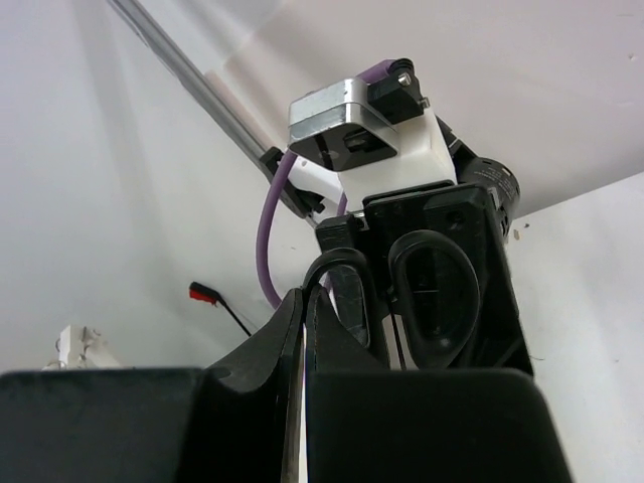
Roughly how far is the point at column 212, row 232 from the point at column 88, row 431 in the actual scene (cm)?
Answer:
105.5
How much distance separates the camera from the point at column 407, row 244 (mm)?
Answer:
164
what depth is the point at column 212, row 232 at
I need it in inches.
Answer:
41.3
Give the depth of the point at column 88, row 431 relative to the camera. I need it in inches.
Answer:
1.2
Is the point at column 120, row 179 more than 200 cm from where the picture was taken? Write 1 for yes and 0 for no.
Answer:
0
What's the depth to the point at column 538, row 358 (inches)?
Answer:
20.8
